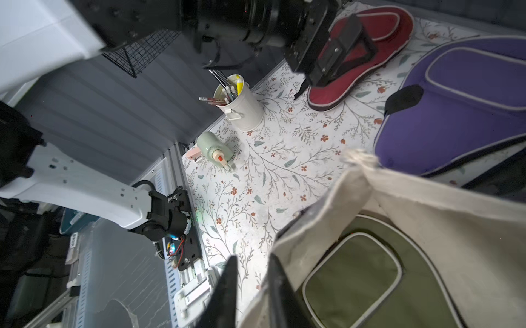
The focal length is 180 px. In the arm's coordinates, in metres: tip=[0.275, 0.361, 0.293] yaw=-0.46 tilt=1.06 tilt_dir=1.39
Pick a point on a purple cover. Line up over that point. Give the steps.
Purple cover: pixel (466, 119)
Where the gripper would land: (257, 266)
Error right in the picture: about 0.249 m
Error up in the picture: about 0.199 m
Picture right, in the arm's axes = (cos(yaw), sin(yaw)) = (cos(-0.46), sin(-0.46)) = (0.896, -0.444)
Picture up, in the arm's axes = (-sin(yaw), cos(yaw)) = (0.444, 0.896)
Move = error right * picture right + error up * picture up = 0.249 * (0.896, -0.444) + 0.199 * (0.444, 0.896) = (0.311, 0.068) m
Target = tip + move = (0.275, 0.361) + (0.311, 0.068) = (0.586, 0.429) m
Length of the move = sqrt(0.311^2 + 0.068^2) = 0.318 m
Already lined up (within 0.02 m)? 0.318 >= 0.02, so no
